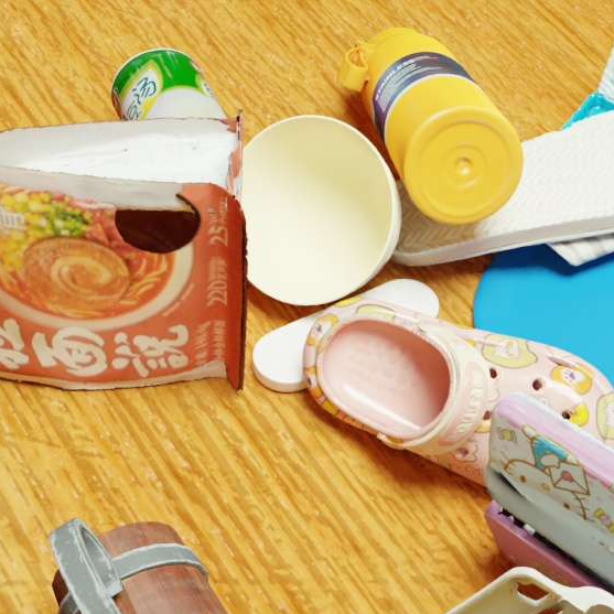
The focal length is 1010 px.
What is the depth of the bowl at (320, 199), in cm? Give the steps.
Edge pixels: (318, 115), (318, 306)
True size across the line of sight ≈ 12.6 cm
Size in the image = 306 − 115 = 191 px
Distance = focal length × true size / size in the image = 1010 × 12.6 / 191 = 66.6 cm
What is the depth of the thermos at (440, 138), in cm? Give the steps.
Edge pixels: (382, 31), (493, 214)
True size across the line of sight ≈ 14.9 cm
Size in the image = √((493 − 382)² + (214 − 31)²) = 214 px
Distance = focal length × true size / size in the image = 1010 × 14.9 / 214 = 70.3 cm
